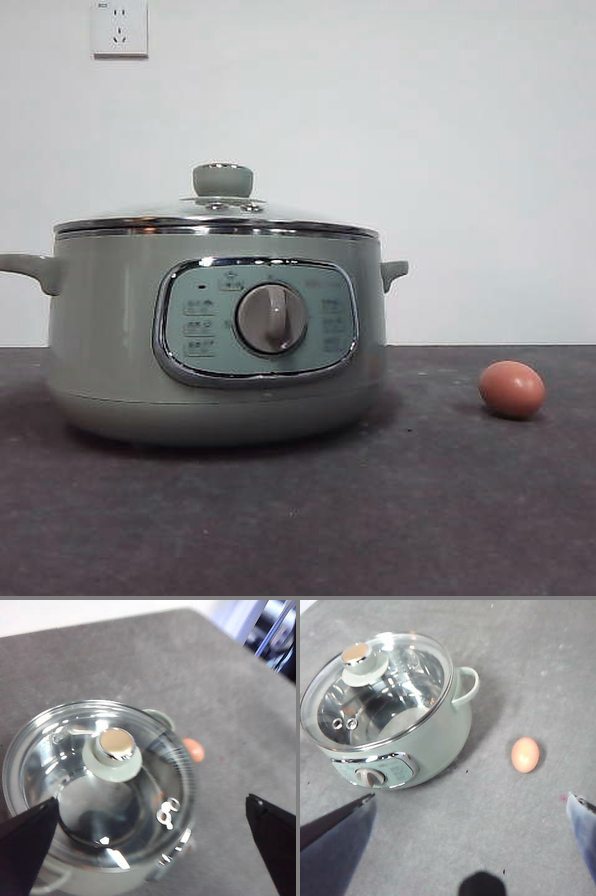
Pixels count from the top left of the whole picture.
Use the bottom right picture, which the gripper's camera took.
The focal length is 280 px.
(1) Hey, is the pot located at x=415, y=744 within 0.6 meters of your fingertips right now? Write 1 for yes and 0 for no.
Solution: 1
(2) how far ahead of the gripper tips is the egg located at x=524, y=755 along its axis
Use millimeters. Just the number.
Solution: 267
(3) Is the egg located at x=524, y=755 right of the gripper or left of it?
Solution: right
